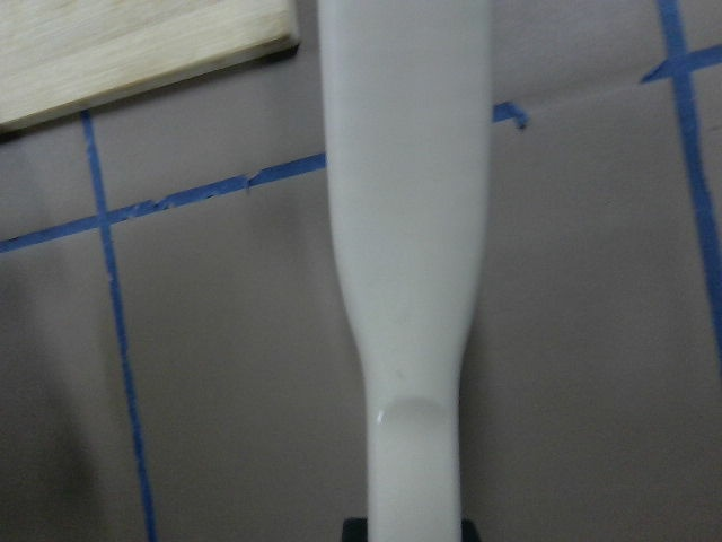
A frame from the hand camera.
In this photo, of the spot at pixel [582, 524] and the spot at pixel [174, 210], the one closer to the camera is the spot at pixel [582, 524].
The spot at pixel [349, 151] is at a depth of 12.3 centimetres.
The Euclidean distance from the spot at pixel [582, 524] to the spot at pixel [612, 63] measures 26.7 centimetres.
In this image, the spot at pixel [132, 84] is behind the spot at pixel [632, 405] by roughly 7.6 centimetres.
